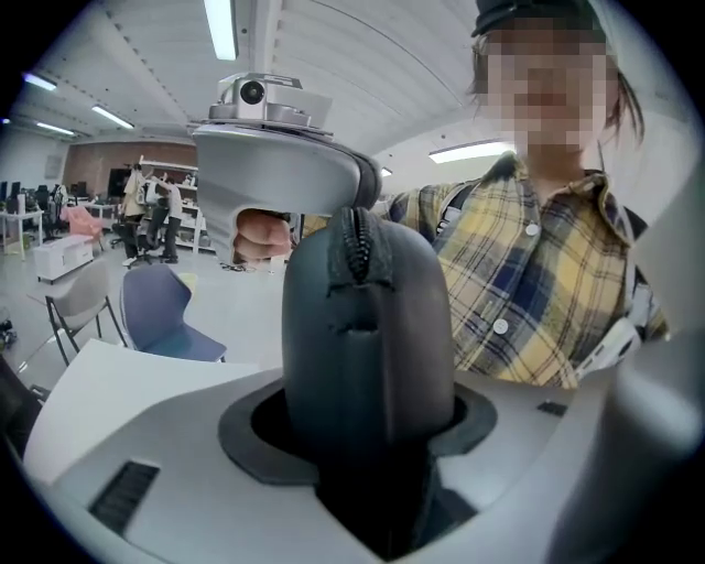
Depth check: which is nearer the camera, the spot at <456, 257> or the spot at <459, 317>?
The spot at <459, 317>
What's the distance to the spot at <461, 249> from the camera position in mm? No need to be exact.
233 mm
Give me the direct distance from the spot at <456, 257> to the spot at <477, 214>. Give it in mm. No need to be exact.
85 mm
